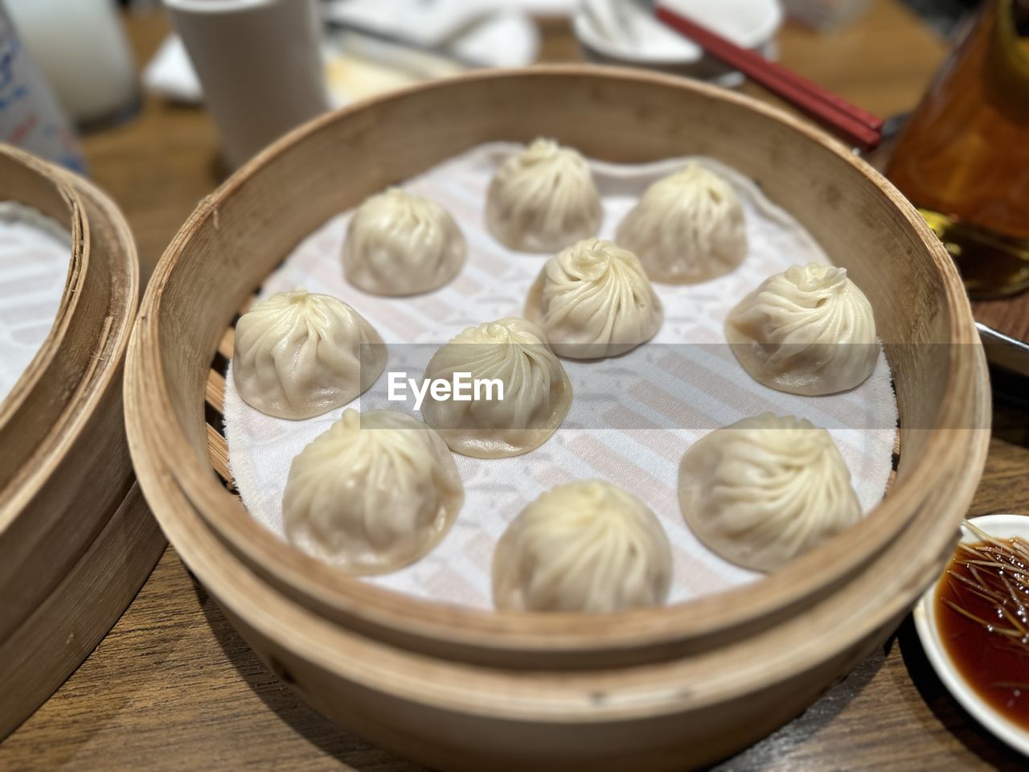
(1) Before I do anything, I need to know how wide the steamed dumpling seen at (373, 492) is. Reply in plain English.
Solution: Measured across, the steamed dumpling seen at (373, 492) comes to 4.9 cm.
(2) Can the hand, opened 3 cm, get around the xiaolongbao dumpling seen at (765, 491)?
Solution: No
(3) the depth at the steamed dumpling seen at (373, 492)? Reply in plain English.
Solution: The distance from the camera to the steamed dumpling seen at (373, 492) is 23.5 cm.
